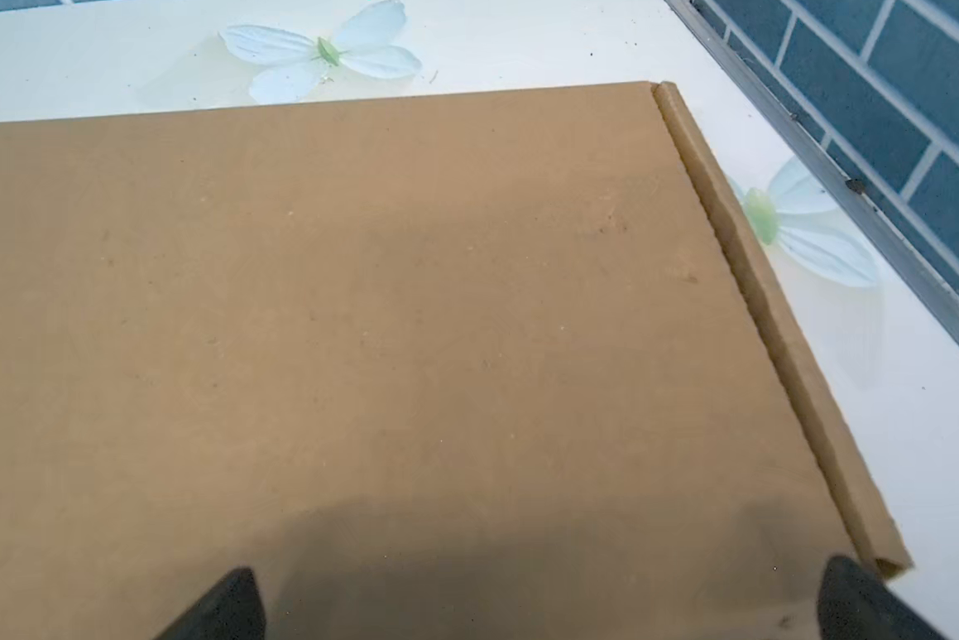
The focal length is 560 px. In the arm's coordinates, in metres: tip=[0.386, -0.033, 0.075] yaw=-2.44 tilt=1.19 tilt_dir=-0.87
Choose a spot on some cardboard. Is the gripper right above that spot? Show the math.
Cardboard: pixel (405, 353)
Going straight down, the gripper lands at: (525, 614)
Error right in the image ≈ -0.029 m
Error up in the image ≈ 0.054 m
Image right, in the arm's axes = (cos(yaw), sin(yaw)) = (cos(-2.44), sin(-2.44)) = (-0.764, -0.645)
Image up, in the arm's axes = (-sin(yaw), cos(yaw)) = (0.645, -0.764)
Move = error right · image right + error up · image up = -0.029 · (-0.764, -0.645) + 0.054 · (0.645, -0.764) = (0.057, -0.023) m
Target = tip + move = (0.386, -0.033) + (0.057, -0.023) = (0.443, -0.056) m
Distance to move = √(0.057² + (-0.023)²) = 0.061 m
Lined up (within 0.02 m)? 0.061 ≥ 0.02, so no
